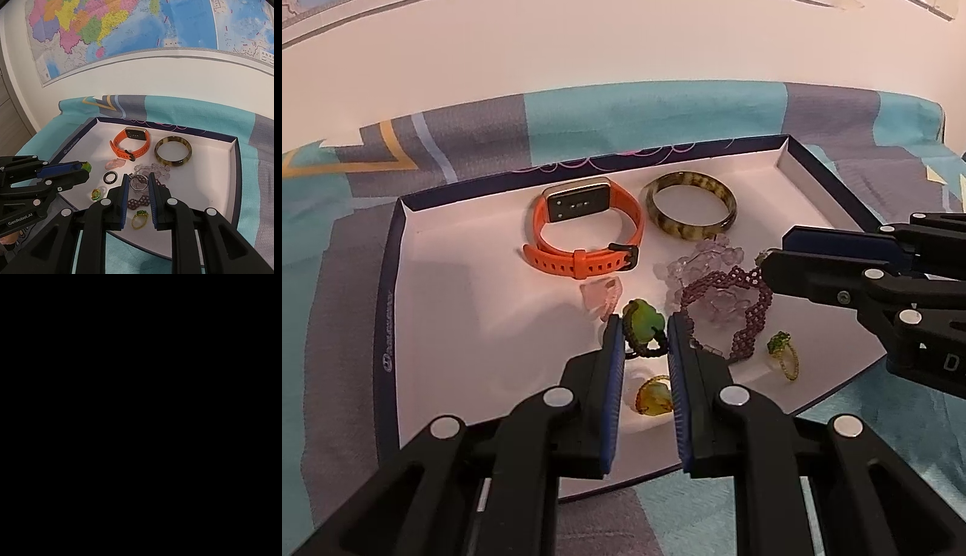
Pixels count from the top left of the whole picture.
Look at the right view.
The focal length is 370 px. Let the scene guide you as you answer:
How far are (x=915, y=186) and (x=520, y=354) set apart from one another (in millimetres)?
389

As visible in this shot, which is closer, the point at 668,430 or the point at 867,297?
the point at 867,297

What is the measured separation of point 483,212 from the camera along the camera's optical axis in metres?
0.228

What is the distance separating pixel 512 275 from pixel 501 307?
0.072 feet

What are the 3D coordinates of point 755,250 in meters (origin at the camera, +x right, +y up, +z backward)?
(0.083, 0.017, -0.227)

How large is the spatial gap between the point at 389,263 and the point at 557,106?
176 mm

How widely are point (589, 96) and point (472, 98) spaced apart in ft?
0.320

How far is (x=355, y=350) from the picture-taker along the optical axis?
0.166 m

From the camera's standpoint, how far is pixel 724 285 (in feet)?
0.624

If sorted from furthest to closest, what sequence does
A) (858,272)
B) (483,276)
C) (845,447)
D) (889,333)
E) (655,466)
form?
(483,276), (655,466), (858,272), (889,333), (845,447)

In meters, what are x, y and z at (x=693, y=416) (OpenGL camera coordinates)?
(0.015, -0.031, -0.079)

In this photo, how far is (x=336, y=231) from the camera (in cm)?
21.8

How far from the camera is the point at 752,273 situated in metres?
0.205

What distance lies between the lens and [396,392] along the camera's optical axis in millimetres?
140

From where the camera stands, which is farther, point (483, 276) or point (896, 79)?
point (896, 79)

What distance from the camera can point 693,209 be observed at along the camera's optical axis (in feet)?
0.811

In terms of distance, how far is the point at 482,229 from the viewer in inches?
8.86
